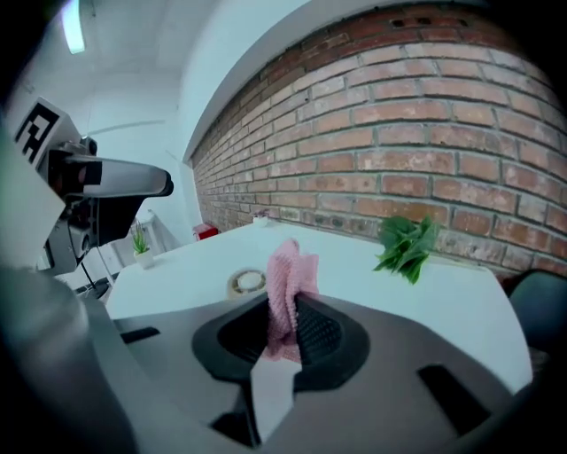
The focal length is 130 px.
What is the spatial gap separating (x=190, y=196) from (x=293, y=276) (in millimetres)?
2176

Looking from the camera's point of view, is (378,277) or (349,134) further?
(349,134)

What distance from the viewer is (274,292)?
0.091 metres

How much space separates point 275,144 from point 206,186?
3.613 feet

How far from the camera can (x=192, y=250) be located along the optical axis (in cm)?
35.8

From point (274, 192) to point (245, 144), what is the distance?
1.033 feet

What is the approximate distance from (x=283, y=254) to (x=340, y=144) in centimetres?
35.1

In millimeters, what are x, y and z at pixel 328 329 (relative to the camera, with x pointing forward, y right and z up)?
(61, 24, -57)

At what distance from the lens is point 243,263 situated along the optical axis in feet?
0.947

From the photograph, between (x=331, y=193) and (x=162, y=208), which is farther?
(x=162, y=208)

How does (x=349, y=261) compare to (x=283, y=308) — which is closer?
(x=283, y=308)

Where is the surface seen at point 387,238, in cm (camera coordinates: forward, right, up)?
(25.0, 22.6, -2.8)

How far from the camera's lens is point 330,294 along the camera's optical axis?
18.6 centimetres

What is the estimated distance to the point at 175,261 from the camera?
30.0cm

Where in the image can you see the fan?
(249, 282)

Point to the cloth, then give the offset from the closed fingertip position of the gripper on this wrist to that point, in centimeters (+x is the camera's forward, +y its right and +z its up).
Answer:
(291,284), offset (-1.2, 1.3, 0.9)

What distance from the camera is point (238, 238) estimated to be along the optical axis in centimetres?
43.2

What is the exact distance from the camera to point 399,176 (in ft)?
0.777

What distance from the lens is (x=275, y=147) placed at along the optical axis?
47.4cm
